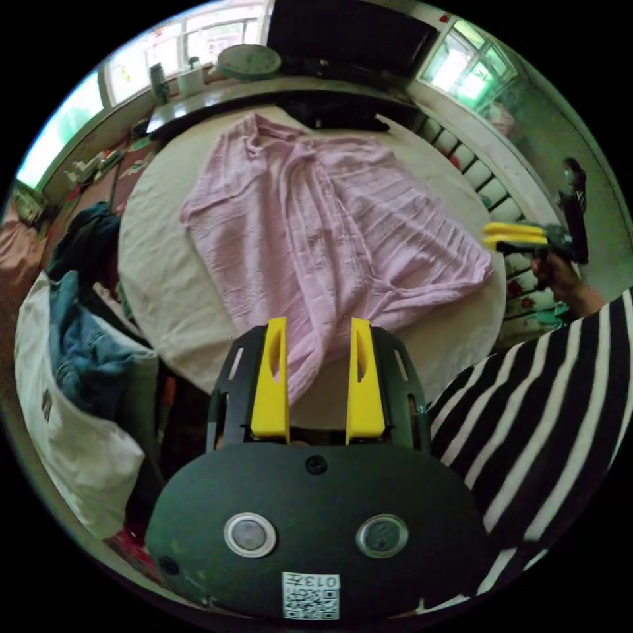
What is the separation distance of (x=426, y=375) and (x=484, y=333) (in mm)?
203

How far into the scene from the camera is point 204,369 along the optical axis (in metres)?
0.218

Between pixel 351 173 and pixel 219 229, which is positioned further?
pixel 351 173

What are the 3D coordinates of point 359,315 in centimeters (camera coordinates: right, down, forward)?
(5.6, -0.7, 26.3)

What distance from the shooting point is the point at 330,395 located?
244mm

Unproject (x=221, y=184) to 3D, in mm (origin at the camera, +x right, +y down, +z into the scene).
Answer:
(-186, -255, 265)

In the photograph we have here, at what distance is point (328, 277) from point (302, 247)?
0.200ft

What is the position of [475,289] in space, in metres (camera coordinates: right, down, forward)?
(0.343, -0.067, 0.321)

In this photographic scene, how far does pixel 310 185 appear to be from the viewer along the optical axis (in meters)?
0.292

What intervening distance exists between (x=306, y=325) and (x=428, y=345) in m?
0.210

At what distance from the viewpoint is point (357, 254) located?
0.861 feet

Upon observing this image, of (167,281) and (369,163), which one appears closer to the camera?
(167,281)

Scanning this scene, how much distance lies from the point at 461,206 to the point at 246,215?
569 millimetres

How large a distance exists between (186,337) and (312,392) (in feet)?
0.628

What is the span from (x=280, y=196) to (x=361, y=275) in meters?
0.198

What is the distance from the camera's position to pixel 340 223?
273mm

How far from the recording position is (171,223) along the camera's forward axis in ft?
0.775

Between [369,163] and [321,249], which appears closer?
[321,249]

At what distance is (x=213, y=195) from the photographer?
25.2 centimetres

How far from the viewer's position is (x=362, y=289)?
26.2 centimetres

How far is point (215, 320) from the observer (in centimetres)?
23.0
